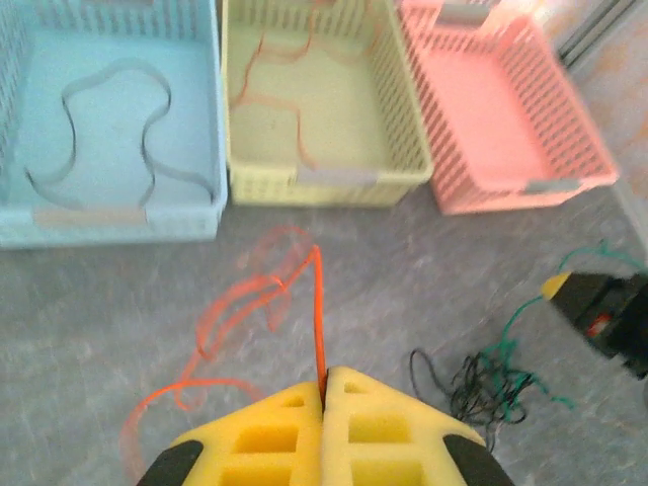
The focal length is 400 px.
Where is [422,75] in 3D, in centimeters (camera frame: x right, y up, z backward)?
(12.5, 20.3, -47.8)

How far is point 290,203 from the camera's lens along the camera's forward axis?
0.441 m

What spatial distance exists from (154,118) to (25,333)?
0.827 ft

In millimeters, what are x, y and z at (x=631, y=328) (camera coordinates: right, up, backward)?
(258, -70, -326)

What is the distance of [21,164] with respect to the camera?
385 mm

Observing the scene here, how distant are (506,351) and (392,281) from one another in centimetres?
14.9

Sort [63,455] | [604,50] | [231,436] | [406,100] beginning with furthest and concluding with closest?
[604,50], [406,100], [63,455], [231,436]

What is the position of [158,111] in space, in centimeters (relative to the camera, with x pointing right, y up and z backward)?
(-18.3, 15.0, -45.1)

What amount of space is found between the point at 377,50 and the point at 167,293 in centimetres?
41.0

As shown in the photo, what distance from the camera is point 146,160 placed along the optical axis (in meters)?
0.423

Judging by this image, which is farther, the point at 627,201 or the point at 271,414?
the point at 627,201

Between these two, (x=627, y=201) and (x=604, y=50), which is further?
(x=604, y=50)

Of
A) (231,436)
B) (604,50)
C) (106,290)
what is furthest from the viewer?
(604,50)

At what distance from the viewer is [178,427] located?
1.103 feet

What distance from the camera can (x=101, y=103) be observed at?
437mm

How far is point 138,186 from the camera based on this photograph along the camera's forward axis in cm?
40.9

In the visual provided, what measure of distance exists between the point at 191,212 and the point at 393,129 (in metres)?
0.279

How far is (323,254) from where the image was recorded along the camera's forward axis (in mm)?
435

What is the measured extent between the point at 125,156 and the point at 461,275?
39.6 cm

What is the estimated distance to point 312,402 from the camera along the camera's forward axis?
7.4cm

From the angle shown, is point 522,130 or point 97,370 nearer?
point 97,370

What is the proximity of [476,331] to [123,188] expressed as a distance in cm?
40.6

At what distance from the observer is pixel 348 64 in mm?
553
